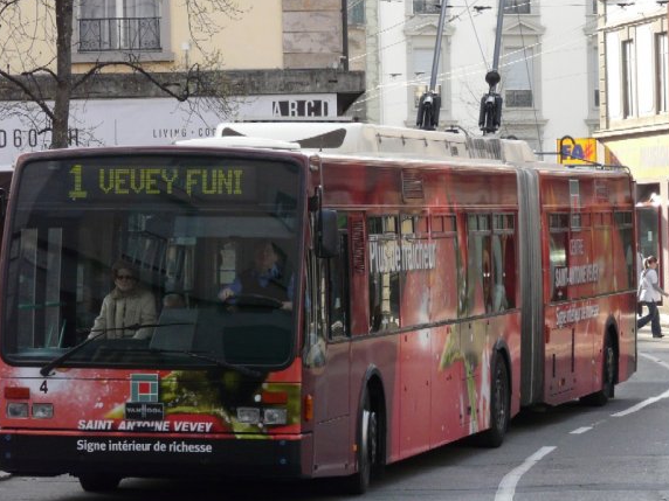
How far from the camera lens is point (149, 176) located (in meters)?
14.7

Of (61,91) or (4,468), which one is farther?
(61,91)

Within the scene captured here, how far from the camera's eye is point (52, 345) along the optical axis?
14.7 m

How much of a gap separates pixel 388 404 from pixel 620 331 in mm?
10926

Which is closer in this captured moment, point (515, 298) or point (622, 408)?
point (515, 298)

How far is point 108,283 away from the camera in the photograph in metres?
14.6

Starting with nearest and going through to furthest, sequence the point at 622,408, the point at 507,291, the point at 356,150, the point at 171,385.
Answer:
the point at 171,385 < the point at 356,150 < the point at 507,291 < the point at 622,408

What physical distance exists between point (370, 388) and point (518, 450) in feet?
13.4

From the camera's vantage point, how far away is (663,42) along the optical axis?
57300 millimetres

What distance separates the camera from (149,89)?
104 feet

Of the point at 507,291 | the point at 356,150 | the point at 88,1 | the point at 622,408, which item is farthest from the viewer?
the point at 88,1

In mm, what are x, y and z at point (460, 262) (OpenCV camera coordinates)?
(1112, 103, 18955)

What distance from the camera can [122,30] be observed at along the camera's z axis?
1260 inches

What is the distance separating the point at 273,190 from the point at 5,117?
53.3 feet

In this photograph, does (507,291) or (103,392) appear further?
(507,291)

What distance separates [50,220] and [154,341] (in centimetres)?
122

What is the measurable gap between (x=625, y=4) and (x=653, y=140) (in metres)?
4.29

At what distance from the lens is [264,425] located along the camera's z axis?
1419cm

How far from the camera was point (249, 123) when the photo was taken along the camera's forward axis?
718 inches

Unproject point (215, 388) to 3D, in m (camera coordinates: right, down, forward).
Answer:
(-0.79, 0.92, 14.26)

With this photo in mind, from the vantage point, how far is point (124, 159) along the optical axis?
48.6 feet

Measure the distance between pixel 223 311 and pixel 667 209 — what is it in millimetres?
43011

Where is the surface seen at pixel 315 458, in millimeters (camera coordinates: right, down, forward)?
(-130, 1400, 14437)
